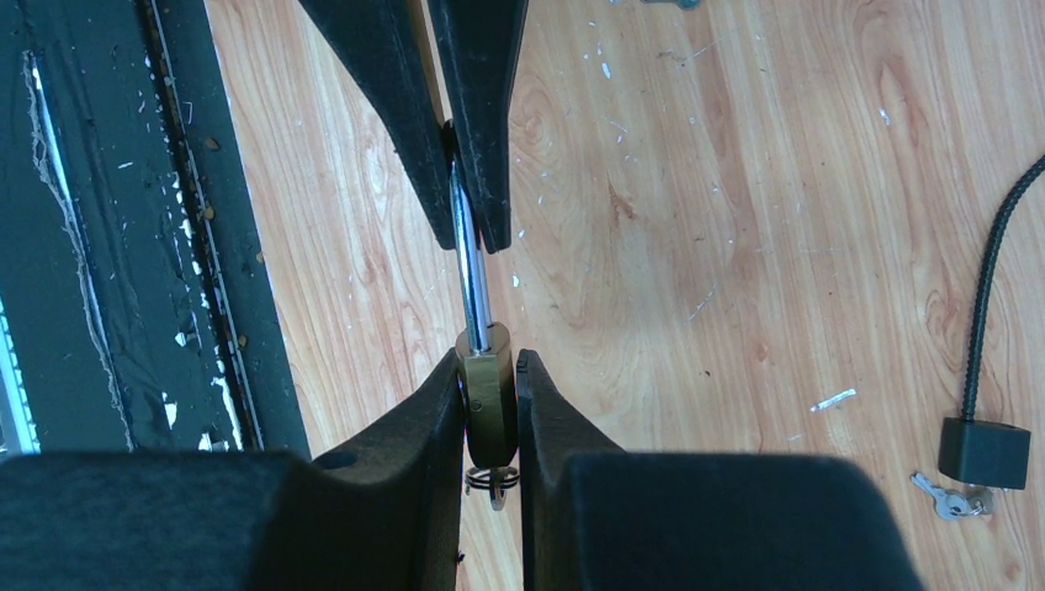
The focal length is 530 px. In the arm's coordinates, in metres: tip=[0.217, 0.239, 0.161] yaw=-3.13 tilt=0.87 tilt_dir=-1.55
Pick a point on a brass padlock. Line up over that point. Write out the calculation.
Brass padlock: at (489, 392)
Spot straight below the gripper: (496, 361)
Error right in the image ≈ 0.001 m
Error up in the image ≈ -0.002 m
Image right, in the arm's axes = (cos(yaw), sin(yaw)) = (cos(-3.13), sin(-3.13)) = (-1.000, -0.012)
Image up, in the arm's axes = (-sin(yaw), cos(yaw)) = (0.012, -1.000)
Move = error right · image right + error up · image up = 0.001 · (-1.000, -0.012) + (-0.002) · (0.012, -1.000) = (-0.001, 0.002) m
New position = tip + move = (0.217, 0.239) + (-0.001, 0.002) = (0.216, 0.241) m
Distance to move = √((-0.001)² + 0.002²) = 0.002 m
Already lined up (within 0.02 m)? 0.002 < 0.02, so yes
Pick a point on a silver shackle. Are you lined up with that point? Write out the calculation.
Silver shackle: at (468, 277)
Spot straight below the gripper: (496, 361)
Error right in the image ≈ -0.004 m
Error up in the image ≈ 0.022 m
Image right, in the arm's axes = (cos(yaw), sin(yaw)) = (cos(-3.13), sin(-3.13)) = (-1.000, -0.012)
Image up, in the arm's axes = (-sin(yaw), cos(yaw)) = (0.012, -1.000)
Move = error right · image right + error up · image up = -0.004 · (-1.000, -0.012) + 0.022 · (0.012, -1.000) = (0.004, -0.022) m
New position = tip + move = (0.217, 0.239) + (0.004, -0.022) = (0.221, 0.217) m
Distance to move = √(0.004² + (-0.022)²) = 0.022 m
Lined up (within 0.02 m)? 0.022 ≥ 0.02, so no
